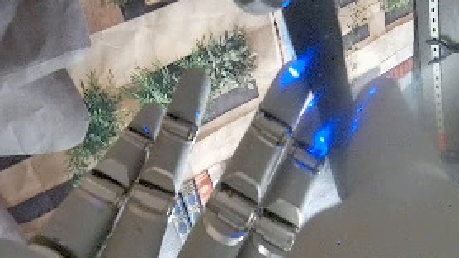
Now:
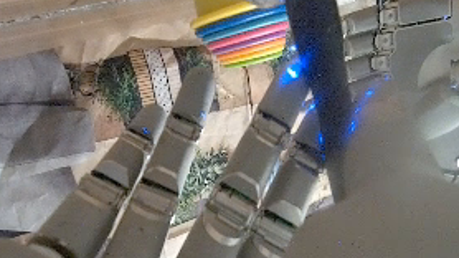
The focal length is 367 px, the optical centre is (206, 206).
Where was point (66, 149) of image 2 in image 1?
[58, 47]
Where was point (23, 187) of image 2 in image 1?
[16, 101]
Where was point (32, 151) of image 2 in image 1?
[17, 55]
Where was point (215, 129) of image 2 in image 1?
[227, 7]
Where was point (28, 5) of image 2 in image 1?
out of view
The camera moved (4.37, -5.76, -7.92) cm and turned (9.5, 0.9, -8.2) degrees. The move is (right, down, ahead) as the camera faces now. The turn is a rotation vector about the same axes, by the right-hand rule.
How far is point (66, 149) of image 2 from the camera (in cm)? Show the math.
In image 1: (58, 47)
Lens distortion: small, but non-square pixels can throw off triangulation
Depth ≈ 61.3 cm
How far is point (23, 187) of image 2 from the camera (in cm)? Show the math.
In image 1: (16, 101)
Lens distortion: small, but non-square pixels can throw off triangulation
Depth ≈ 60.8 cm
